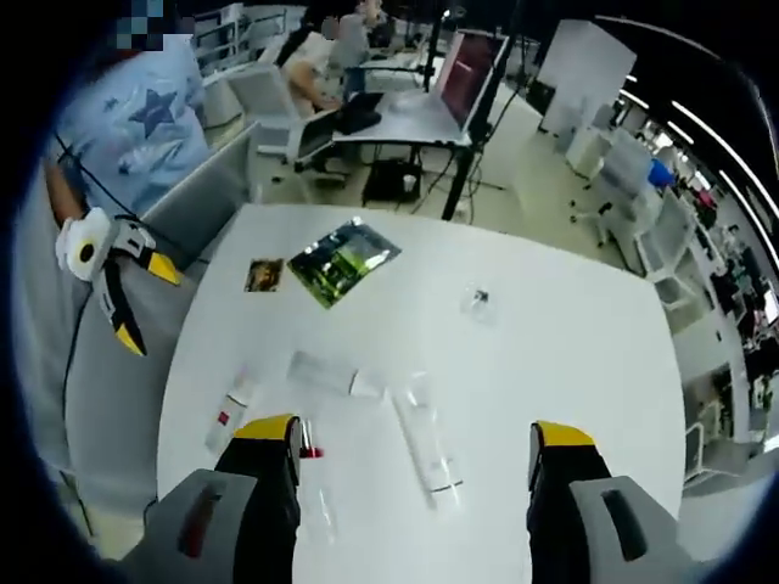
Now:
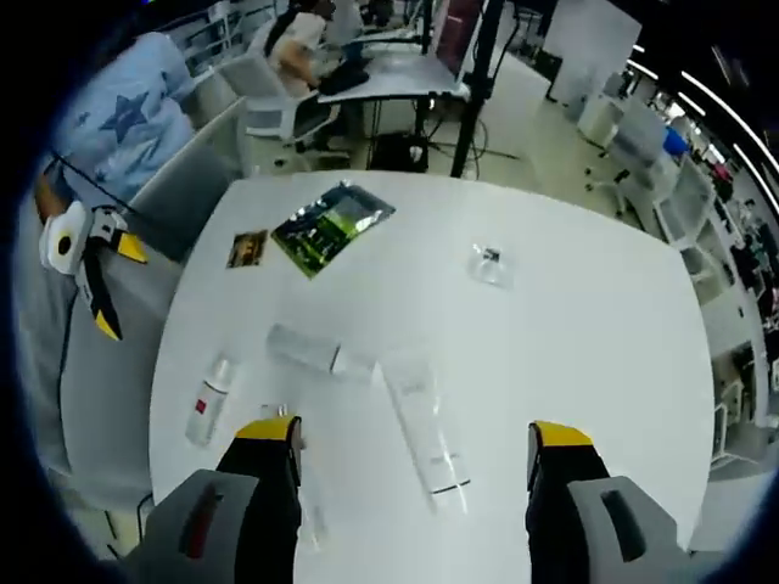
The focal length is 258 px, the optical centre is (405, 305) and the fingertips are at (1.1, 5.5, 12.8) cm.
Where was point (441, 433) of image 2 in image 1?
[438, 440]
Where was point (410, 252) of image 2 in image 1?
[414, 290]
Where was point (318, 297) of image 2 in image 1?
[334, 326]
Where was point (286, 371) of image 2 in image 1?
[307, 391]
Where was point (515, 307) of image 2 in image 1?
[502, 340]
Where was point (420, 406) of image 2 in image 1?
[422, 420]
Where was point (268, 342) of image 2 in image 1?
[292, 364]
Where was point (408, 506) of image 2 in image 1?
[410, 508]
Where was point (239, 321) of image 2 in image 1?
[258, 343]
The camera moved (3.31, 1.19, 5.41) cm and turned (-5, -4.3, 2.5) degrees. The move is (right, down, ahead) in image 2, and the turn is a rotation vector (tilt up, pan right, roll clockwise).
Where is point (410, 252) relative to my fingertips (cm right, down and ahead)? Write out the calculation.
Same point in image 1: (414, 290)
Lens distortion: small
Corrected for the turn = (414, 290) rotated by (5, 4.3, -2.5) degrees = (432, 266)
Parallax in x = 432 - 410 = 22 px
Pixels from centre = 432 - 405 = 27 px
Depth = (focal length · move right - pixels from centre · move ahead) / parallax = (258 · 3.31 - 27 · 5.41) / 22 = (853.98 - 146.07) / 22 = 707.91 / 22 = 32.2 cm
Right of the camera = (x - centre x) · depth / focal length = (410 - 405) · 32.2 / 258 = 0.6 cm
Down from the camera = (y - centre y) · depth / focal length = (252 - 305) · 32.2 / 258 = -6.6 cm
Offset = (right, down, depth) - fingertips = (0.6, -6.6, 32.2) - (1.1, 5.5, 12.8) = (-0.5, -12.1, 19.4) cm
If I closed now, would that point be between the fingertips? no
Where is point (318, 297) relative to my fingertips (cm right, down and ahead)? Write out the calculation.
Same point in image 1: (334, 326)
Lens distortion: small
Corrected for the turn = (334, 326) rotated by (5, 4.3, -2.5) degrees = (355, 306)
Parallax in x = 355 - 318 = 37 px
Pixels from centre = 355 - 405 = -50 px
Depth = (focal length · move right - pixels from centre · move ahead) / parallax = (258 · 3.31 - (-50) · 5.41) / 37 = (853.98 - (-270.5)) / 37 = 1124.48 / 37 = 30.4 cm
Right of the camera ≈ -10.7 cm
Down from the camera ≈ -0.9 cm
Offset = (right, down, depth) - fingertips = (-10.7, -0.9, 30.4) - (1.1, 5.5, 12.8) = (-11.8, -6.4, 17.6) cm
If I closed now, would that point be between the fingertips? no
